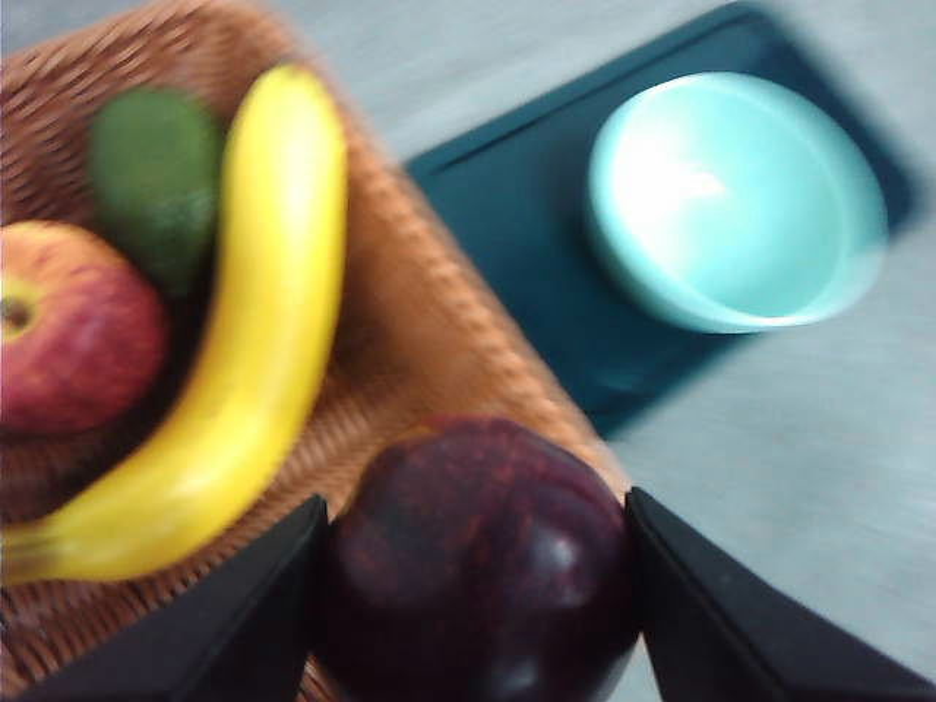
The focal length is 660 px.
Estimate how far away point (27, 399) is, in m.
0.209
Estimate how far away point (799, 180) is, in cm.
32.0
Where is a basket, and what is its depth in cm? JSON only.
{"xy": [426, 323], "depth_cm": 26.3}
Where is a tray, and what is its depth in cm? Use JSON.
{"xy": [519, 198], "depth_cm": 33.6}
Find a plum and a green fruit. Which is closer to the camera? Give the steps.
Plum: at (476, 562), depth ~ 9.5 cm
Green fruit: at (154, 176), depth ~ 24.4 cm
Depths: 9.5 < 24.4
Closer to the camera: plum
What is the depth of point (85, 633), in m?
0.242
